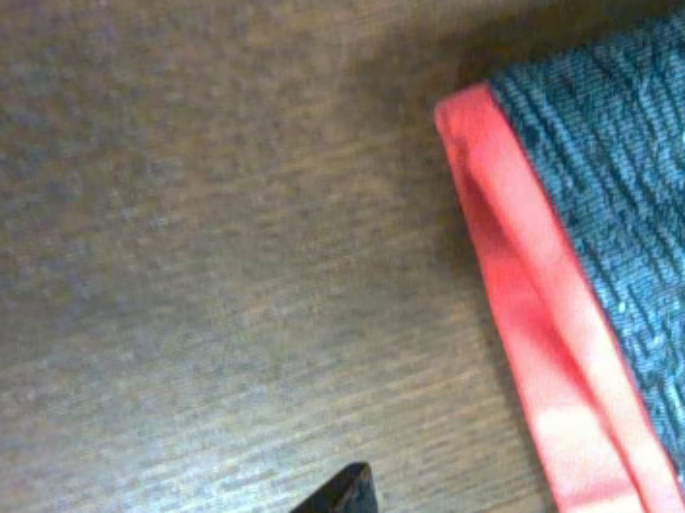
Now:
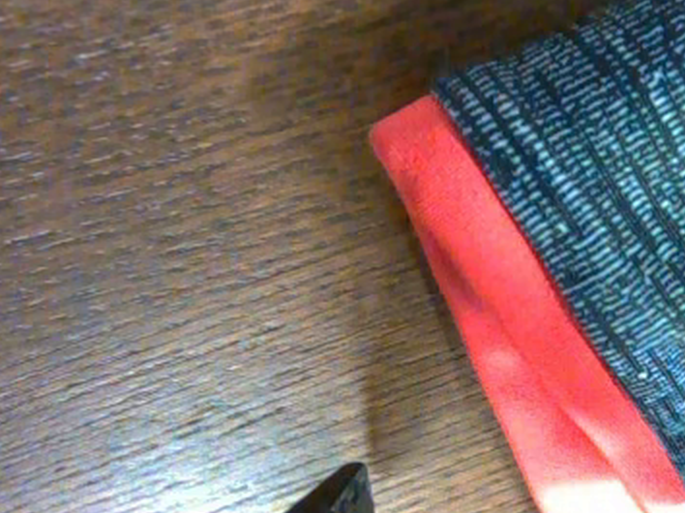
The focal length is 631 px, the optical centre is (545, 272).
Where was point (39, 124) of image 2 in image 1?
[181, 137]
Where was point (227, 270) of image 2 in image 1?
[306, 247]
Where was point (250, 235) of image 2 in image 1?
[325, 220]
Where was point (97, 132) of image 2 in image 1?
[220, 143]
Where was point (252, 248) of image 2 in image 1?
[325, 231]
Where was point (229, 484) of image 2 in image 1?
[298, 422]
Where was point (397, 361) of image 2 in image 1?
[432, 323]
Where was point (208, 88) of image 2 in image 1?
[300, 111]
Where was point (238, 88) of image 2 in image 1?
[323, 111]
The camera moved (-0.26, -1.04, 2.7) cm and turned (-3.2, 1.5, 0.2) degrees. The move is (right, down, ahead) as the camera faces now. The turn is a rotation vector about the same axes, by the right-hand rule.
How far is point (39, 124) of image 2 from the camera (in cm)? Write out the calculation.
Match in image 1: (181, 137)
Lens distortion: too large to triangulate
Estimated depth ≈ 7.8 cm
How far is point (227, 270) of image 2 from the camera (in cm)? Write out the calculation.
Match in image 1: (306, 247)
Lens distortion: small
Corrected for the turn = (306, 247) rotated by (3.2, -1.5, -0.2) degrees = (286, 212)
Shift in x = 286 - 227 = 59 px
Pixels from centre = 286 - 545 = -259 px
Depth = (focal length * move right - pixels from centre * move ahead) / shift = (631 * (-0.26) - (-259) * 2.7) / 59 = (-164.06 - (-699.3)) / 59 = 535.24 / 59 = 9.1 cm
